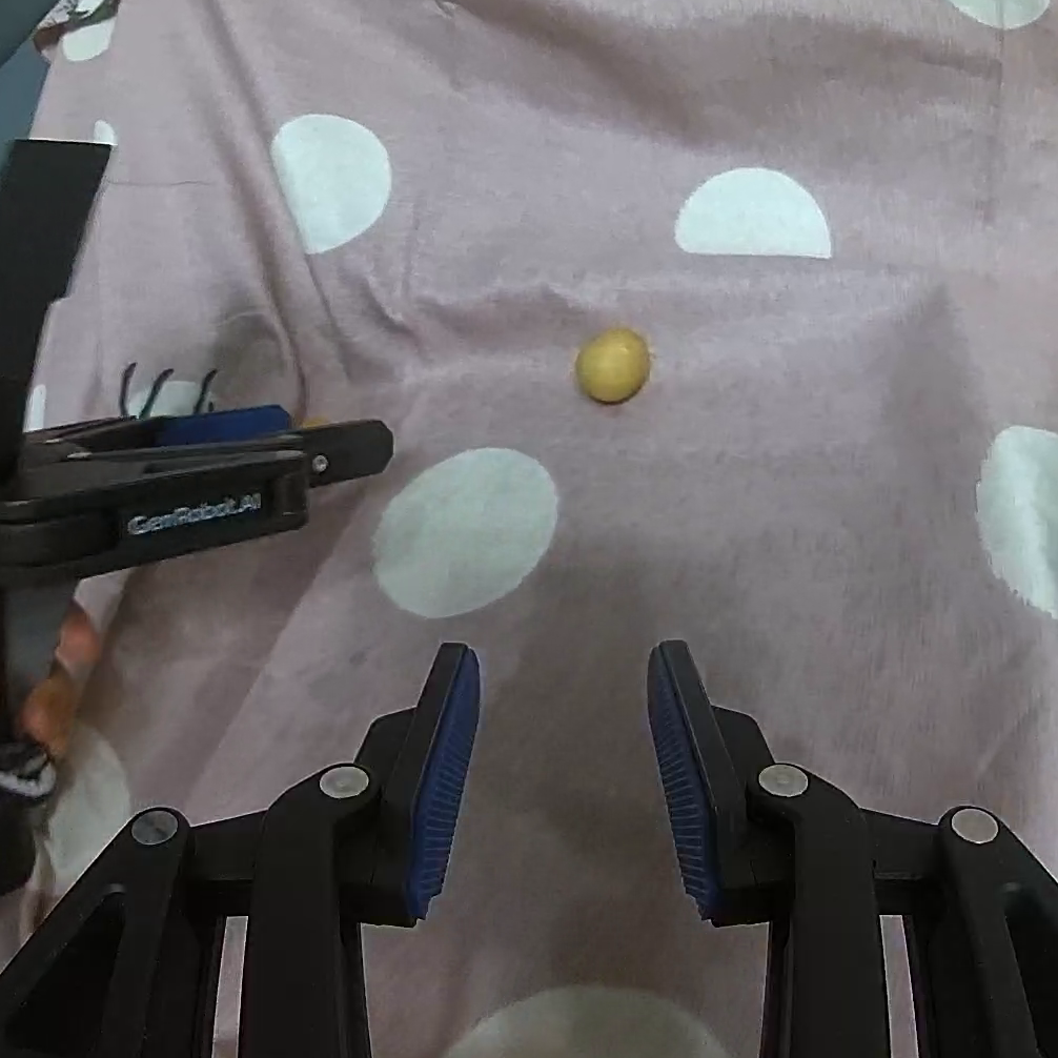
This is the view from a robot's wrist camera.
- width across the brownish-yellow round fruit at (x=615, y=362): 3 cm.
